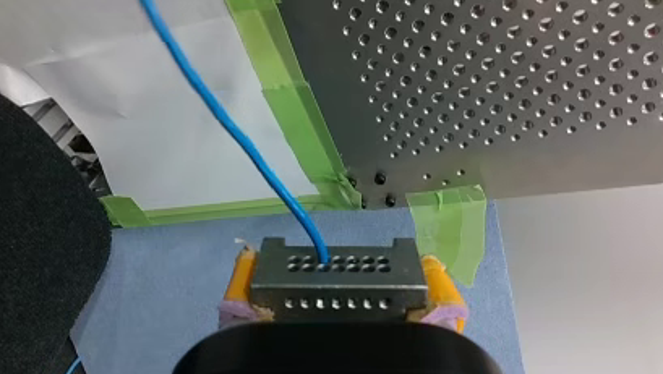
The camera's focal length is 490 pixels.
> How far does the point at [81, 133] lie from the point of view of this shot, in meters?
roughly 0.594 meters
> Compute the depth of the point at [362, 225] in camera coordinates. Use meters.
roughly 0.597 meters
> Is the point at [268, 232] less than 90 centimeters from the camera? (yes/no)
yes
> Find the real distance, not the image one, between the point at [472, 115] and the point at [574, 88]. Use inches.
roughly 2.9 inches
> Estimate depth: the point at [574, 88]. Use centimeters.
roughly 34.9 centimeters
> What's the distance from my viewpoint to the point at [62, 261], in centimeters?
roughly 54.9 centimeters
